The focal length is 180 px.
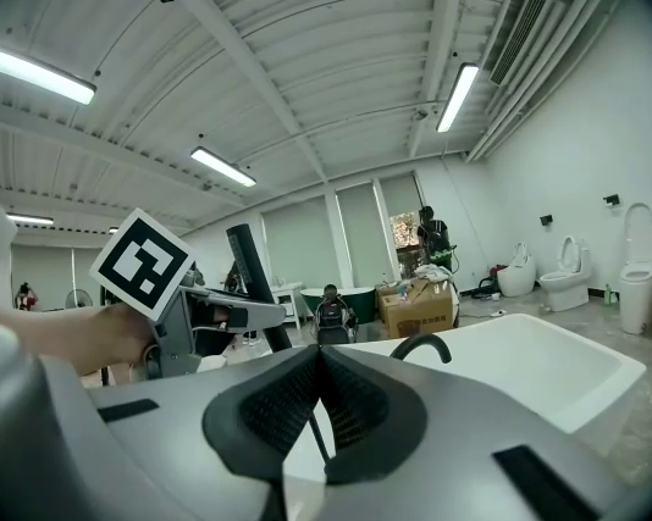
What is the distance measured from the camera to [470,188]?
4.41 m

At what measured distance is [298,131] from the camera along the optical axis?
2.92 meters

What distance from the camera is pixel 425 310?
2.65m

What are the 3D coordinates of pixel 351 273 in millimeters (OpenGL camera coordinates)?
(719, -388, -5289)

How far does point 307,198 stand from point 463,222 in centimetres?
464.6

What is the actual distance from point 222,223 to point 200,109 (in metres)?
4.50

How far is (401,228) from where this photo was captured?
5119 mm

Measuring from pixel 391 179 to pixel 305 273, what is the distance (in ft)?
12.66

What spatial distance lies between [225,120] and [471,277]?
22.342ft

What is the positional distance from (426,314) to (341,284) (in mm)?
2913

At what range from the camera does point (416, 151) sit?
443.3cm

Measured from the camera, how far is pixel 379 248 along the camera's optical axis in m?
5.20

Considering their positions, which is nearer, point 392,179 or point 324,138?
point 324,138

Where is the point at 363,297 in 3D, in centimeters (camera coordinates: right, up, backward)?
(85.4, -84.2, -418.8)

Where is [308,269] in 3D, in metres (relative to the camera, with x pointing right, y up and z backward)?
(-0.532, -0.260, -5.547)

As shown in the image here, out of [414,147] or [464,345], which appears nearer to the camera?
[464,345]

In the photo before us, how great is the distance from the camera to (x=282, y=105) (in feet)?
7.39

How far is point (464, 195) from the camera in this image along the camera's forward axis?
14.660 feet

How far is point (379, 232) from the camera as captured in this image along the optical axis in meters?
5.20

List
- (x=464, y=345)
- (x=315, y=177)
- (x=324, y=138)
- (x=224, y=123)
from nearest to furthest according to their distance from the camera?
(x=464, y=345), (x=224, y=123), (x=324, y=138), (x=315, y=177)

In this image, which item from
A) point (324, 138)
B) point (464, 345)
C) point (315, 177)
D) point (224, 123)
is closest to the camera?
point (464, 345)

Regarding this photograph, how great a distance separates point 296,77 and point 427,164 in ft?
14.44
